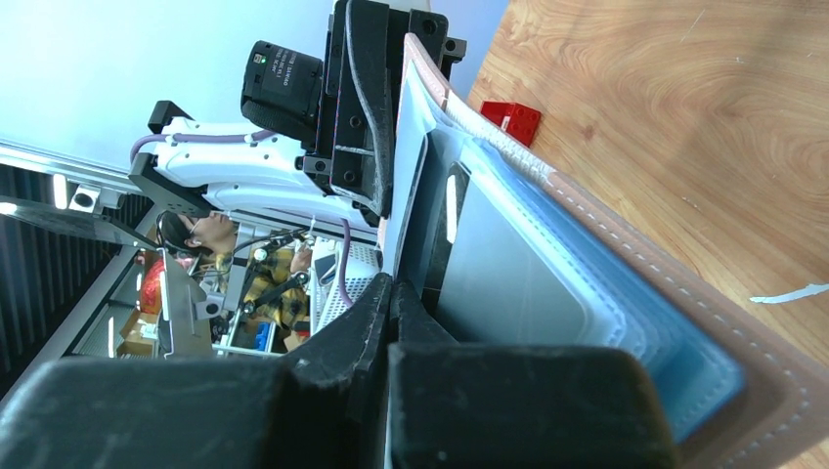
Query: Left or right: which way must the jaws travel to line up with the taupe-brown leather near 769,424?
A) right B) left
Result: A
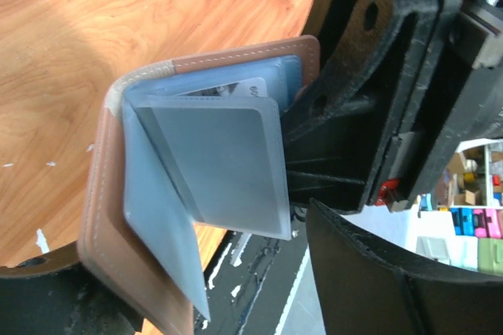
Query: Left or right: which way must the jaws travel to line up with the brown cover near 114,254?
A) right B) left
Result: B
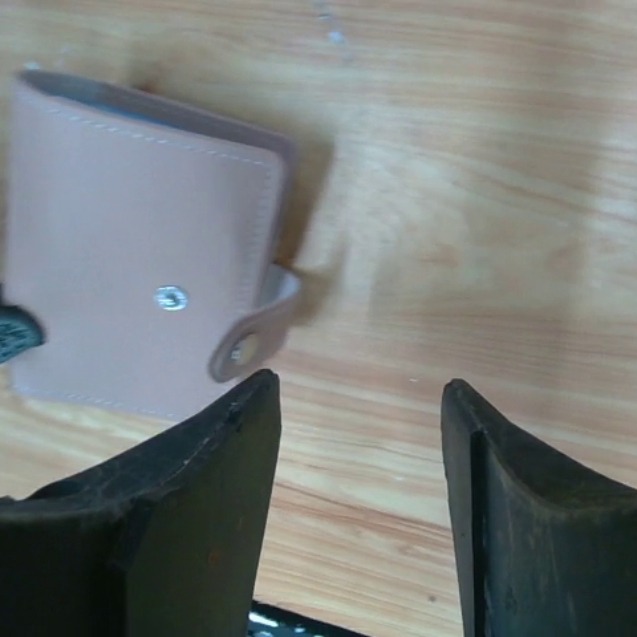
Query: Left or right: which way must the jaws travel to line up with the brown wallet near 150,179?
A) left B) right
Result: A
